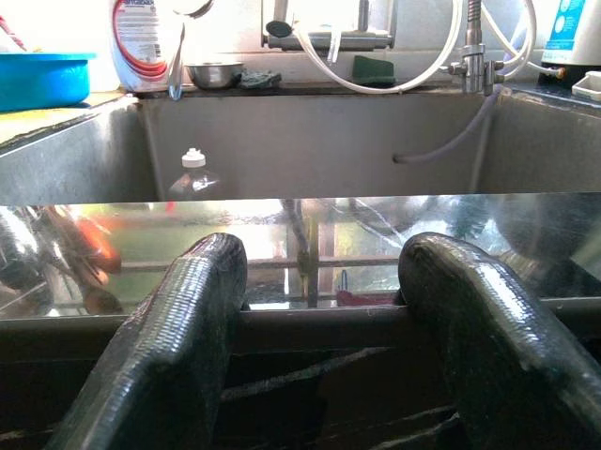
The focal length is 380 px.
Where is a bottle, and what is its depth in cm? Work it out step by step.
Position in the image: (197, 183)
Endpoints: (183, 174), (215, 187)
Apparent size = sqrt((215 - 183)**2 + (187 - 174)**2) = 35 px
Physical size ~ 4.6 cm
Distance = focal length * physical size / apparent size = 380 * 4.6 / 35 = 49.9 cm
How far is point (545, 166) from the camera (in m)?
0.454
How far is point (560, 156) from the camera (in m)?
0.430
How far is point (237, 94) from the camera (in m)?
0.548
